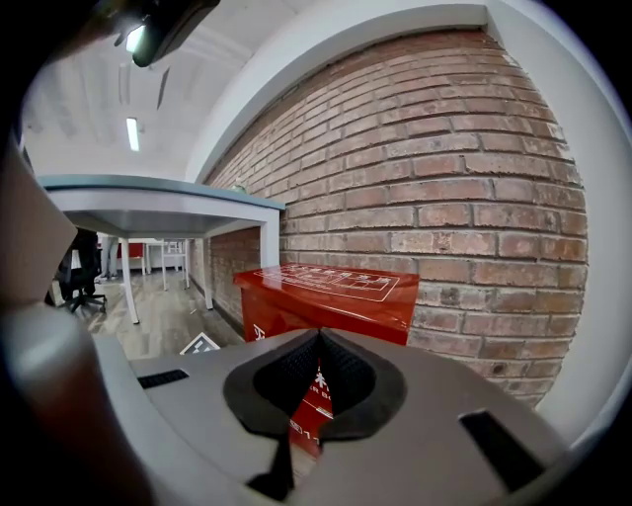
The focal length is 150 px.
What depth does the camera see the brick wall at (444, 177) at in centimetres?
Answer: 25.2 centimetres
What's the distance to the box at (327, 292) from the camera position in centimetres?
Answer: 20.2 centimetres
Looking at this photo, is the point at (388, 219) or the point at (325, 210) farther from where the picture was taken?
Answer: the point at (325, 210)
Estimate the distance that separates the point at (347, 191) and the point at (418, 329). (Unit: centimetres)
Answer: 40.4 centimetres
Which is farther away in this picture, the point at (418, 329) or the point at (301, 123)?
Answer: the point at (301, 123)
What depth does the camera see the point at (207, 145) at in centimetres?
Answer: 112.7 centimetres
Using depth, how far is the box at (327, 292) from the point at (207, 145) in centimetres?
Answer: 187.3 centimetres
